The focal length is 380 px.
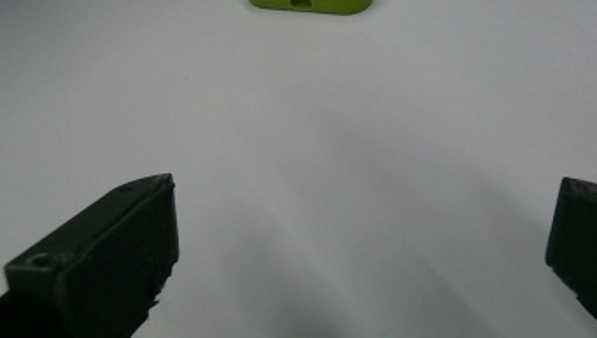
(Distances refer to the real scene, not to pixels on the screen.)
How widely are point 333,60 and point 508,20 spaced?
9.5cm

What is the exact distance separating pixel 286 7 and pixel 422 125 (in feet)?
0.354

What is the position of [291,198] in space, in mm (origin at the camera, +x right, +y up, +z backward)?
(-2, -12, -149)

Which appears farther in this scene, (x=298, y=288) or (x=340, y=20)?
(x=340, y=20)

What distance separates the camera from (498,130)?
0.502ft

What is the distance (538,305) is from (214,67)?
0.564ft

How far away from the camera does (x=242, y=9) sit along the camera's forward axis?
22.0cm

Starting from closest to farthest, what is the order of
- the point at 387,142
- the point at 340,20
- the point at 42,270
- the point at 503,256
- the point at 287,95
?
the point at 42,270 → the point at 503,256 → the point at 387,142 → the point at 287,95 → the point at 340,20

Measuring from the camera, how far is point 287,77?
185 mm

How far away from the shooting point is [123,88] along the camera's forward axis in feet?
0.642

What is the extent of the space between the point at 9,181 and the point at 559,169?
228mm

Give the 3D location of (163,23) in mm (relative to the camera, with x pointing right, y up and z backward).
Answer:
(-77, 84, -222)

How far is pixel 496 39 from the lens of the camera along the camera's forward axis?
7.16 inches

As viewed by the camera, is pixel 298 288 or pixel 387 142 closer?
pixel 298 288

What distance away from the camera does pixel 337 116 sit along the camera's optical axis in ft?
0.551

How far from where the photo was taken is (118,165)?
16.9 centimetres

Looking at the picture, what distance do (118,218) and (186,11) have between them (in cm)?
18.9

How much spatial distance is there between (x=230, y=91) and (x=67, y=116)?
0.080m

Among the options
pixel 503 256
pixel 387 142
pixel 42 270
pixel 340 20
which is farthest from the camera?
pixel 340 20

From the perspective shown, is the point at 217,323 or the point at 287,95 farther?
the point at 287,95

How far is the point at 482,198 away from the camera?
13.7 cm

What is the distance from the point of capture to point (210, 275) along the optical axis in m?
0.137

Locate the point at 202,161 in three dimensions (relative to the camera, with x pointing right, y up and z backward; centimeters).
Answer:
(-4.0, 0.3, -16.4)
